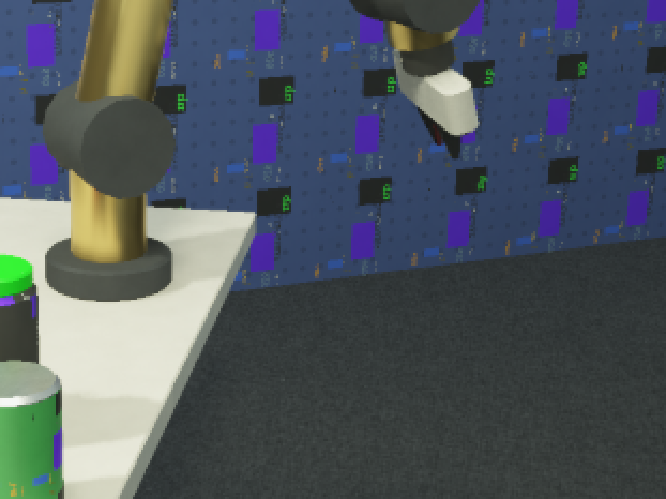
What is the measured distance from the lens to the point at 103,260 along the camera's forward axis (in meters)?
1.438

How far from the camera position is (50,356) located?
1.279 m

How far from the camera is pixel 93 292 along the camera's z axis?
4.653 feet

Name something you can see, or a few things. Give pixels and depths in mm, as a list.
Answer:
- can (11,448): 938 mm

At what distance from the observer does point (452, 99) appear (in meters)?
1.555

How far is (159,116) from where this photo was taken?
139.8cm

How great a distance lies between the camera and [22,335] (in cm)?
105.7
